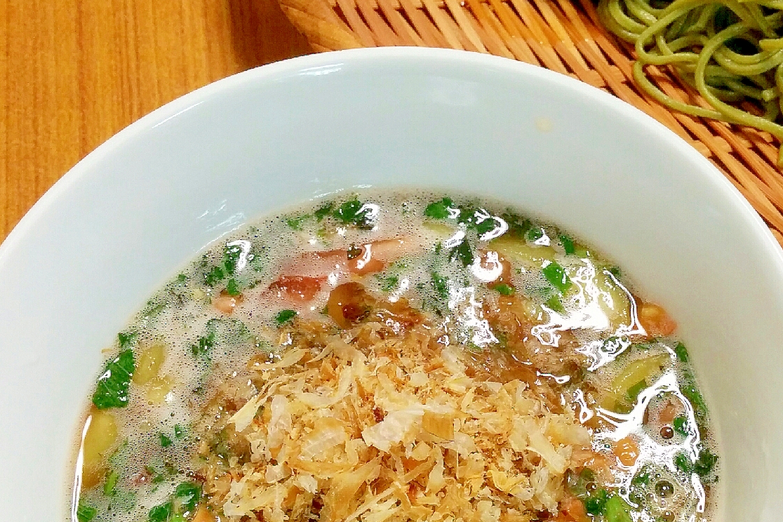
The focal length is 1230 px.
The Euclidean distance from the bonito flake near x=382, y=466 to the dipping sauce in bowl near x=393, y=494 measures 0.5 centimetres.
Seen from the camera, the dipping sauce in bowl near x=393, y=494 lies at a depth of 18.7 centimetres.
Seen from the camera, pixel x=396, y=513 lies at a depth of 18.6 centimetres.
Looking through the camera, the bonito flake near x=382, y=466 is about 18.8 centimetres away.
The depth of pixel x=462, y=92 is 19.3 centimetres.
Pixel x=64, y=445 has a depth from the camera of 19.8 centimetres.
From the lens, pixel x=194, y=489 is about 20.1 centimetres away.
